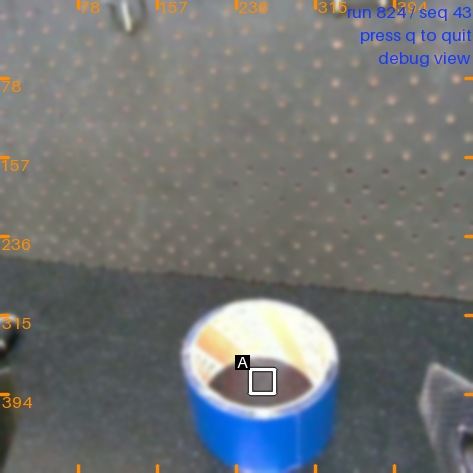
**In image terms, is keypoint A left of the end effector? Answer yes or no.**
no

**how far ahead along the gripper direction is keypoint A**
5.5 inches

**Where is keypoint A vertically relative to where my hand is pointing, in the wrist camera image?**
down by 5.9 inches

